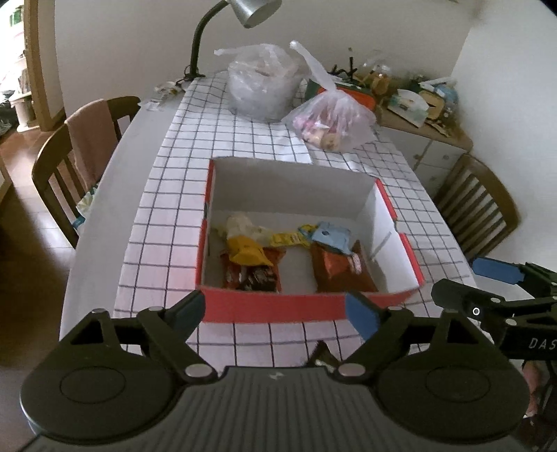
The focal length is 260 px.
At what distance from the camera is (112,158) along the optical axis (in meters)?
0.490

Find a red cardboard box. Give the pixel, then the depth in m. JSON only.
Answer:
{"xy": [272, 308], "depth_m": 0.283}

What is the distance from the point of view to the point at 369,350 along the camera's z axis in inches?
2.66

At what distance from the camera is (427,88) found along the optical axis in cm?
91.1

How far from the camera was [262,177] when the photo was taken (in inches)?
15.95

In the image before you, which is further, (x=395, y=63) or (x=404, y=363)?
(x=395, y=63)

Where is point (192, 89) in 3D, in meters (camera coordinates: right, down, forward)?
(-0.266, -0.455, 0.714)

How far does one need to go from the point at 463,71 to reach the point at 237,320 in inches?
59.32

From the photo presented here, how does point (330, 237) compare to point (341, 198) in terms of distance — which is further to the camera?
point (341, 198)

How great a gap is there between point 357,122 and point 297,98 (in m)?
0.273

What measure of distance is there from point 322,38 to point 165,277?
1.020 meters

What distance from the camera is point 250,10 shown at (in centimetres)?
49.9

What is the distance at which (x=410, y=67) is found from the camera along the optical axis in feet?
3.082

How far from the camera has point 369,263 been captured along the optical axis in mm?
432

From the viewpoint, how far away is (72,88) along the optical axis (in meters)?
0.724

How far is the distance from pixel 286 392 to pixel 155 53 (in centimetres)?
109.6

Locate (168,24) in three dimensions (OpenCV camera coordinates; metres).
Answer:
(-0.390, -0.757, 0.666)

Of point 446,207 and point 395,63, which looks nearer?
point 395,63
